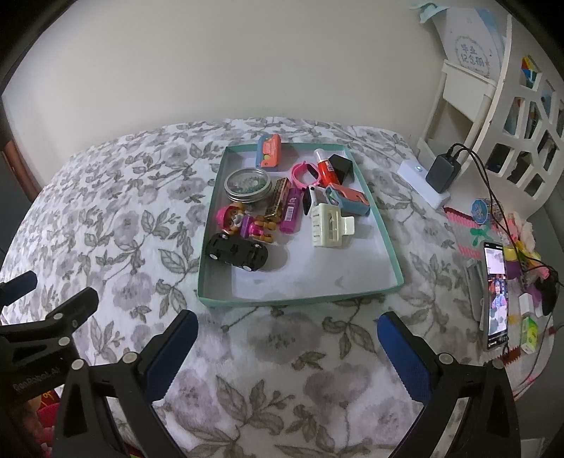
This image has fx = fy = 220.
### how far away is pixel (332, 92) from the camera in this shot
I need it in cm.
44.6 centimetres

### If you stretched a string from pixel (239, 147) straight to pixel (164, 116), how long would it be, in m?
0.383 metres

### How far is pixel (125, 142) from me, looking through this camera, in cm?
47.8 centimetres

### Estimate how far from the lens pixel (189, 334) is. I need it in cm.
9.5 centimetres

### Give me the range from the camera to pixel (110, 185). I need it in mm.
361 millimetres

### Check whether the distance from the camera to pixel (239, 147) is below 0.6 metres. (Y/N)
Y

